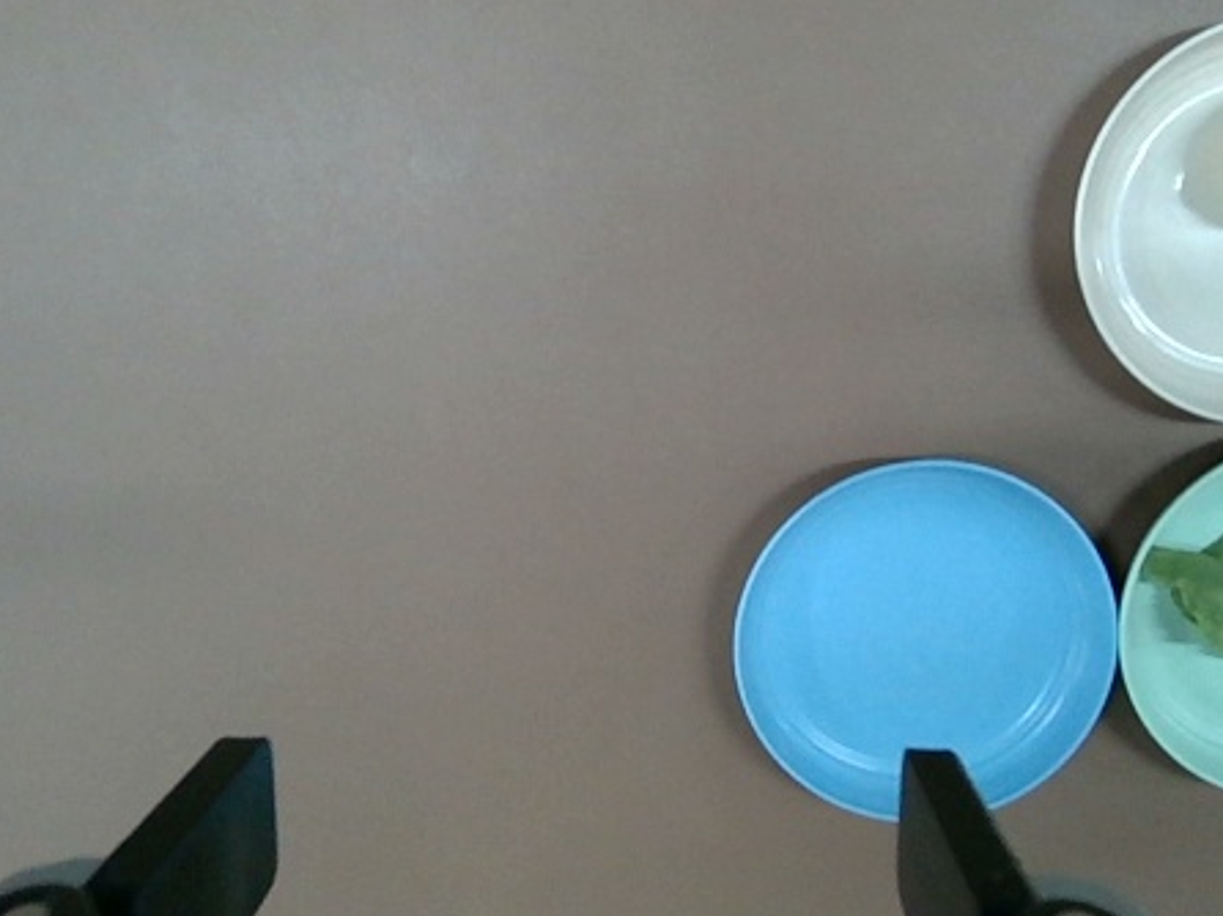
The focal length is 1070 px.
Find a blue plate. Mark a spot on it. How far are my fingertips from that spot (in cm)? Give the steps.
Where the fingertips would meet: at (589, 800), depth ≈ 16.4 cm
Blue plate: at (930, 604), depth ≈ 56.1 cm
Ahead = object depth - fingertip depth = 56.1 - 16.4 = 39.7 cm
Right of the fingertips ≈ 15.6 cm
Down from the fingertips ≈ 4.7 cm
Straight-line distance = sqrt(ahead^2 + right^2 + down^2) = sqrt(39.7^2 + 15.6^2 + 4.7^2) = 42.9 cm
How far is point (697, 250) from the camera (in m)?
0.542
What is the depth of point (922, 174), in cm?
53.2
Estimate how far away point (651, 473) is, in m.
0.562
